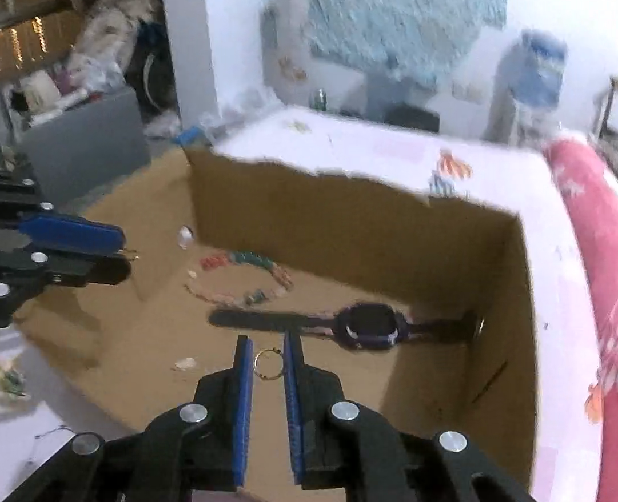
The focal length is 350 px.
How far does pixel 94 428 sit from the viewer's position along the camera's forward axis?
0.676 feet

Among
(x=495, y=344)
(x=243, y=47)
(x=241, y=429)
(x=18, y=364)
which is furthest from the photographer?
(x=243, y=47)

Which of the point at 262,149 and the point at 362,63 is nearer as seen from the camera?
the point at 262,149

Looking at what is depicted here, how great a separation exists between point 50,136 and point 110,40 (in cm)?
74.2

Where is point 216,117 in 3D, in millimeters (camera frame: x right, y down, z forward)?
(-457, -688, 1669)

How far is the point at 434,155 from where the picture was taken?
0.56 m

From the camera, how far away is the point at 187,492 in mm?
57

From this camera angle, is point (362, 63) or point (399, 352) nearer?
point (399, 352)

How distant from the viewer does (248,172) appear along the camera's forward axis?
0.974 ft

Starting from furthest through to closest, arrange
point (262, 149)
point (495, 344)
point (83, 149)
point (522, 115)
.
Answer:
1. point (522, 115)
2. point (83, 149)
3. point (262, 149)
4. point (495, 344)

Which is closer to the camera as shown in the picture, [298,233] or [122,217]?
[122,217]

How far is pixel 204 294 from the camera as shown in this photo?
31.3cm

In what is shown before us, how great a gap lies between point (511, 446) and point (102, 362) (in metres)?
0.30

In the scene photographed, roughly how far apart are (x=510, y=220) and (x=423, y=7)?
1.83 m

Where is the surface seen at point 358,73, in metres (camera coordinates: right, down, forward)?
(0.305, -1.012, 1.823)

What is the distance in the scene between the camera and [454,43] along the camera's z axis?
152.4 centimetres

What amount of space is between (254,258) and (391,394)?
0.604 feet

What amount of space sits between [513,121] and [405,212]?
168.1 cm

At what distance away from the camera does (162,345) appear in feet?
0.88

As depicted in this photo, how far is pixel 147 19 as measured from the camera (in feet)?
4.91

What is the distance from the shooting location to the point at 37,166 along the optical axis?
1128mm

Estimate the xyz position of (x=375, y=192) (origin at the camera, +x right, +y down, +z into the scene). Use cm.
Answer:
(5.1, -4.4, 26.4)

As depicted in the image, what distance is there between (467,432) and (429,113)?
5.600ft
